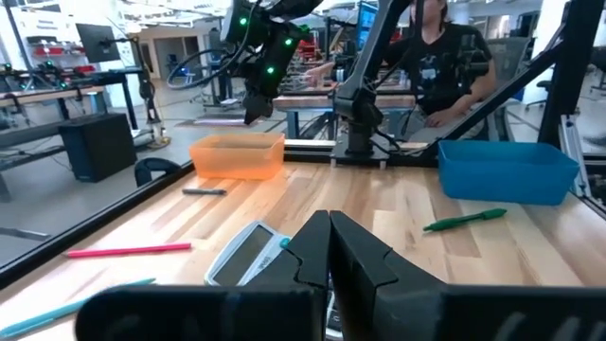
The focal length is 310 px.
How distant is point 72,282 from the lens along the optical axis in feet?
1.179

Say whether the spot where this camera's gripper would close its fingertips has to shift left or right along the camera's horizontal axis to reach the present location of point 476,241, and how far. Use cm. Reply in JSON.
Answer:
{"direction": "right", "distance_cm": 21.5}

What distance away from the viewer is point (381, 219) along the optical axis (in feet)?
1.531

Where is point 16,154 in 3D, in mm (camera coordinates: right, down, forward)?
(-2989, -189, 3146)

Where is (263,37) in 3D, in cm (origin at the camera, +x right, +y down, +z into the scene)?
(-6.8, -22.3, 50.2)

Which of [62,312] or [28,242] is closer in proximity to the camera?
[62,312]

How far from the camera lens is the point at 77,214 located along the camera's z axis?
2421mm

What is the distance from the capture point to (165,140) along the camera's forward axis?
4.071 meters

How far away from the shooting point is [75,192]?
2.806 m

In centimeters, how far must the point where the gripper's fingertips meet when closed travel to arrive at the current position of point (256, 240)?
26.7

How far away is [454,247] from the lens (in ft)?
1.277

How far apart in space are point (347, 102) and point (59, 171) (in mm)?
3881

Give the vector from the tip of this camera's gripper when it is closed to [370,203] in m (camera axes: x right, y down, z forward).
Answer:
(0.100, 0.031, 0.406)

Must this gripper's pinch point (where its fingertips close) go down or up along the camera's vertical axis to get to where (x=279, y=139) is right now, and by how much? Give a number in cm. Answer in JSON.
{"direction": "up", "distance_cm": 9.2}

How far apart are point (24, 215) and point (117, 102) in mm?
2181

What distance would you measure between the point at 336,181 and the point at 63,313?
449 millimetres

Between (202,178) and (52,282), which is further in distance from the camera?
(202,178)

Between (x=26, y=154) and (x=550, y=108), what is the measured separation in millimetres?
4231

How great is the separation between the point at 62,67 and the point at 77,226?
4.092m

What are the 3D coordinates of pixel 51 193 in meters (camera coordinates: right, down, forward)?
(-2.357, 0.192, 2.821)

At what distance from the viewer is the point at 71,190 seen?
112.33 inches

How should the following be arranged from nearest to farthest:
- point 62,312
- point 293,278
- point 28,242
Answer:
point 293,278 → point 62,312 → point 28,242

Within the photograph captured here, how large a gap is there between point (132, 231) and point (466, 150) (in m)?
0.598

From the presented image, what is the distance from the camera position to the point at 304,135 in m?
2.090

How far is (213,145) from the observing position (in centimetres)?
71.9

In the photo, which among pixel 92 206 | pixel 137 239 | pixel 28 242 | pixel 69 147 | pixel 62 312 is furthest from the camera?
pixel 69 147
